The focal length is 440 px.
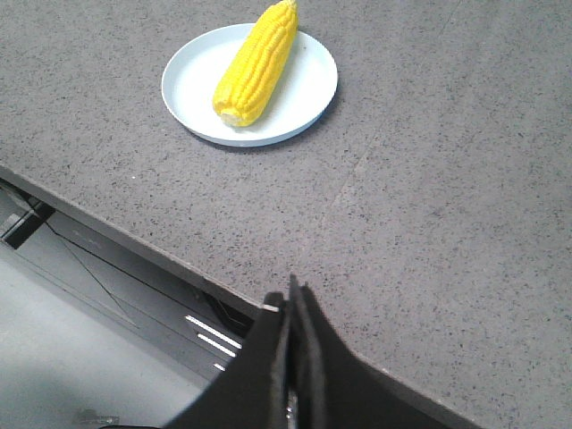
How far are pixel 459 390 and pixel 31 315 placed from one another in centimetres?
121.8

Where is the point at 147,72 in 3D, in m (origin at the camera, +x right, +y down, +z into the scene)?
(-0.154, -0.149, 0.502)

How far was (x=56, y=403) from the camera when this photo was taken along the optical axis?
3.531 ft

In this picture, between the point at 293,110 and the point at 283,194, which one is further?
the point at 293,110

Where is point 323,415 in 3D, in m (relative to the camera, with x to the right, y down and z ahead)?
(0.006, 0.030, 0.063)

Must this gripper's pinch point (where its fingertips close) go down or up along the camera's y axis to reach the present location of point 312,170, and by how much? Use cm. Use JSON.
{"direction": "up", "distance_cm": 6.4}

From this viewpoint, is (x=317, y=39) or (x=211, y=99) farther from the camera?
(x=317, y=39)

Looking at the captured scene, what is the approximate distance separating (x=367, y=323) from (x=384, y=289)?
32mm

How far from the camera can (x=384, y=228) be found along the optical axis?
377mm

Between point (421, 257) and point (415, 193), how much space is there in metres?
0.065

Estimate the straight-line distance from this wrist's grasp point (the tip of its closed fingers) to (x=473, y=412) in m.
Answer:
0.240

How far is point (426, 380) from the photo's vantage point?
0.306 meters

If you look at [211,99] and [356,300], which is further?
[211,99]

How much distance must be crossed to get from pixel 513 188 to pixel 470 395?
190 mm

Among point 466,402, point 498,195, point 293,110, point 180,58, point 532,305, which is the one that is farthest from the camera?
point 180,58

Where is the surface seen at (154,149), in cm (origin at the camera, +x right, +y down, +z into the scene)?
(-12.7, -5.4, 43.6)

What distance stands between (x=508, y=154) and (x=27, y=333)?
1.234 m

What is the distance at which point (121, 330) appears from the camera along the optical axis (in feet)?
3.843

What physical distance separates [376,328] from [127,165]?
0.272 m

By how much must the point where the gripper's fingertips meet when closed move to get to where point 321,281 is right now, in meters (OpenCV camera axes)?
(0.027, 0.030, 0.234)

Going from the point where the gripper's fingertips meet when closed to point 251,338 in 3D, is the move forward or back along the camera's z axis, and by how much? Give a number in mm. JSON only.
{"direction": "back", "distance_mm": 28}

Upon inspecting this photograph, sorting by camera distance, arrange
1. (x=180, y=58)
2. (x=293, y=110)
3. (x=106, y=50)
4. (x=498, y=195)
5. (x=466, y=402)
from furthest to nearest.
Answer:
(x=106, y=50) > (x=180, y=58) > (x=293, y=110) > (x=498, y=195) > (x=466, y=402)

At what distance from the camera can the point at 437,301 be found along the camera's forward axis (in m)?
0.338

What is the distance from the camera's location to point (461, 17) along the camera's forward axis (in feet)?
1.794

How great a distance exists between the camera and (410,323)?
1.082 ft

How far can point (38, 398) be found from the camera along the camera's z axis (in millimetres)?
1084

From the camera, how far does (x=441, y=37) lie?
52.5 centimetres
